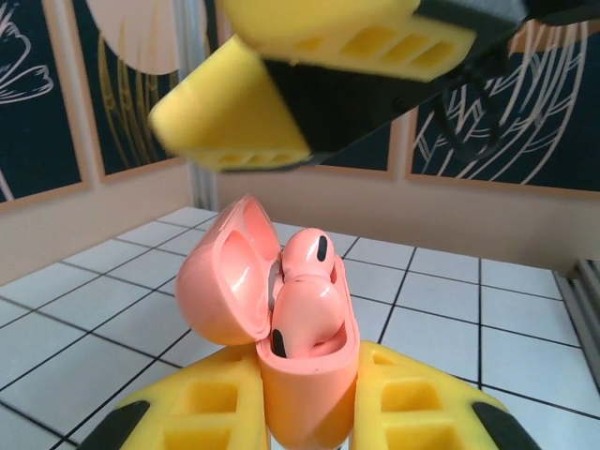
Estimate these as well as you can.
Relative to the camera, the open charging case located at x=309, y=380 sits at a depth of 66 millimeters.
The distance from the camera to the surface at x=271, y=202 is 799 millimeters.
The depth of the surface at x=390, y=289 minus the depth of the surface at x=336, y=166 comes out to -212 millimeters.
